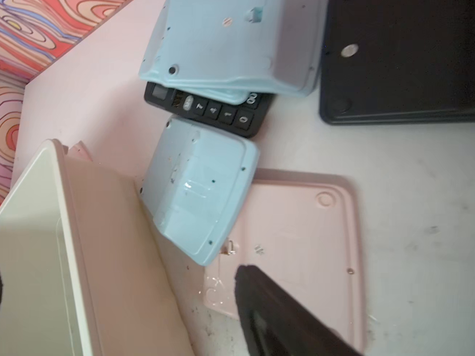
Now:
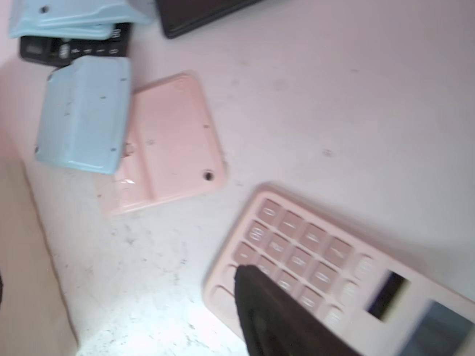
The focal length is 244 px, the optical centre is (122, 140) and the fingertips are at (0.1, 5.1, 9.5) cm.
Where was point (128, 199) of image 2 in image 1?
[212, 299]
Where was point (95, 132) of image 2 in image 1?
[196, 215]
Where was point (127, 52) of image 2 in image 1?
[261, 126]
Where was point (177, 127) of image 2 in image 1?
[303, 249]
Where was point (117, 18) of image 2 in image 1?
[256, 88]
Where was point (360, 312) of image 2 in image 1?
out of view
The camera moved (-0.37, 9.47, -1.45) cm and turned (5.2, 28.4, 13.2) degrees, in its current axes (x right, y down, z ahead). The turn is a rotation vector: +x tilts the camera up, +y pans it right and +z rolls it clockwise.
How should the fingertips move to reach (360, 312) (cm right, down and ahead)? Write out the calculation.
Match in image 1: out of view, so can't triangulate
Depth by eye ≈ 18.8 cm
Right of the camera ≈ 18.5 cm
Down from the camera ≈ 12.4 cm
Offset = (right, down, depth) - fingertips = (18.5, 12.4, 18.8) - (0.1, 5.1, 9.5) = (18.4, 7.3, 9.3) cm
Would closing now pinch that exact spot? no
